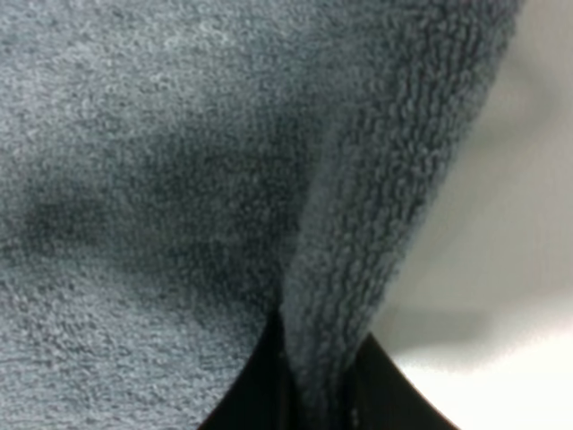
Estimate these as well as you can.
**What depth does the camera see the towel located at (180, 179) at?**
approx. 4.5 inches

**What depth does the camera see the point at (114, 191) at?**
approx. 4.6 inches

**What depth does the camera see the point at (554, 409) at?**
approx. 4.7 inches

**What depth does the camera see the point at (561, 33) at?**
approx. 3.9 inches

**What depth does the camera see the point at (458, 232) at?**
approx. 4.4 inches

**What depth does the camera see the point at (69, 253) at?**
approx. 4.8 inches

